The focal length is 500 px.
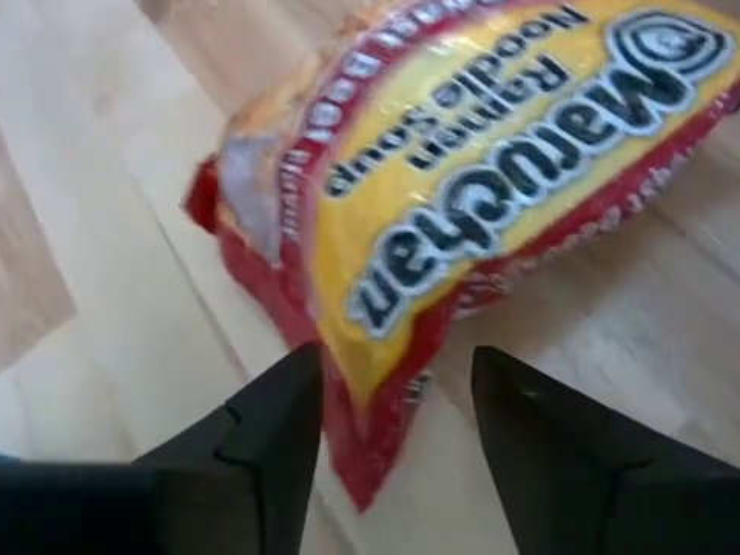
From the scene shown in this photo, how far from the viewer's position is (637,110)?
0.099m

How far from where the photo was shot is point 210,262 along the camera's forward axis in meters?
0.175

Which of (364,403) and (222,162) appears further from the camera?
(222,162)

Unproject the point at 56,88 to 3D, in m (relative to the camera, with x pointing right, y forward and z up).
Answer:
(-0.150, 0.233, 0.090)

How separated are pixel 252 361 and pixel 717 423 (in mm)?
126

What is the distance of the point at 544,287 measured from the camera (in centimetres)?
14.3

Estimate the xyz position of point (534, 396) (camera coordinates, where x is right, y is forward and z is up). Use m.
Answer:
(0.025, 0.078, -0.018)

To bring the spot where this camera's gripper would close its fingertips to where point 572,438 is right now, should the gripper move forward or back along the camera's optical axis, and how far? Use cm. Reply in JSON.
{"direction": "back", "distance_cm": 4.2}

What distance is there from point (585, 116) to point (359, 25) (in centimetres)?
6.4

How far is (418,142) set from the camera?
0.339ft

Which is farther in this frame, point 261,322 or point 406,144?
point 261,322

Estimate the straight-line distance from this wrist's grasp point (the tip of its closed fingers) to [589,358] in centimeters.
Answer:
5.7

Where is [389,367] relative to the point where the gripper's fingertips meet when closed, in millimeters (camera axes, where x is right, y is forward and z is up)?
(-3, -15, 2)

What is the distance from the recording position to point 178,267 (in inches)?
7.00

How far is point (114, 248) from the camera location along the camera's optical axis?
18.9cm

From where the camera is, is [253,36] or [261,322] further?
[253,36]

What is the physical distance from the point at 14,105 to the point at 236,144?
17.8 cm

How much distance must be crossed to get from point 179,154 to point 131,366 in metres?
0.085

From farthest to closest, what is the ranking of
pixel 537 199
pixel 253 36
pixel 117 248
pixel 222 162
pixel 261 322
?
1. pixel 253 36
2. pixel 117 248
3. pixel 261 322
4. pixel 222 162
5. pixel 537 199

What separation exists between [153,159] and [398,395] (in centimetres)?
15.6

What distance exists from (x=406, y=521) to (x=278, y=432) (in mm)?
79

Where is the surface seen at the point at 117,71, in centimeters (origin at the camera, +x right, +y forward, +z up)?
(-11.6, 22.5, 9.5)

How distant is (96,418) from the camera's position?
165 millimetres

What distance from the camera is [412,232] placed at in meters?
0.094

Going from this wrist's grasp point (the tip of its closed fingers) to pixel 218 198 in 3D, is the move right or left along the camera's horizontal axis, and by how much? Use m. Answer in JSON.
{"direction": "left", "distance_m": 0.051}

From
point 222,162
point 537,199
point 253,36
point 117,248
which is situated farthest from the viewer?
point 253,36

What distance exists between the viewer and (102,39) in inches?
9.33
